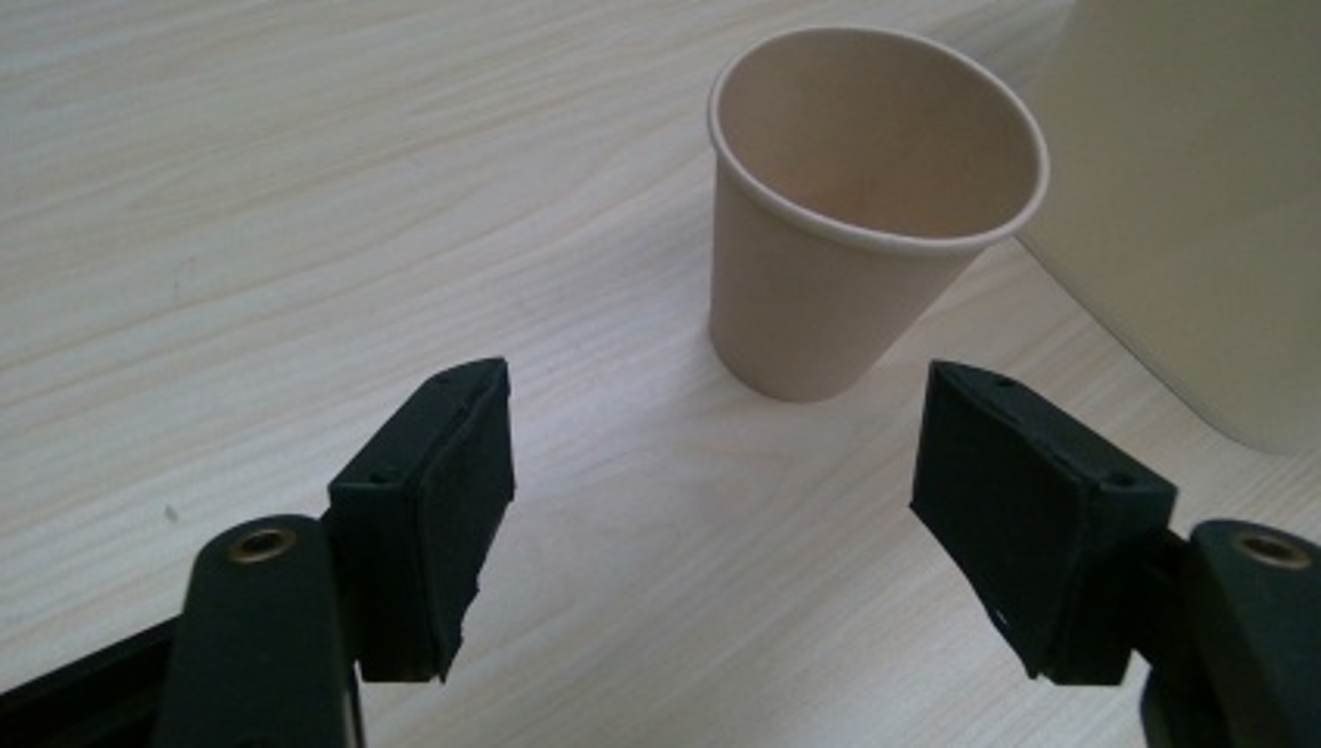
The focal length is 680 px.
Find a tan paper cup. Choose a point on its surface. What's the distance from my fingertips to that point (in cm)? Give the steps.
Where the fingertips would meet: at (718, 419), depth ≈ 11.4 cm
Tan paper cup: at (883, 166), depth ≈ 19.1 cm
Forward = object depth − fingertip depth = 19.1 − 11.4 = 7.7 cm
Right of the fingertips ≈ 5.3 cm
Down from the fingertips ≈ -6.6 cm
Straight-line distance = √(forward² + right² + down²) = √(7.7² + 5.3² + (-6.6)²) = 11.4 cm
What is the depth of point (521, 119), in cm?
26.0
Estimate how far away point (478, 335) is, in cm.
21.1
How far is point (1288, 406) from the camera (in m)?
0.19
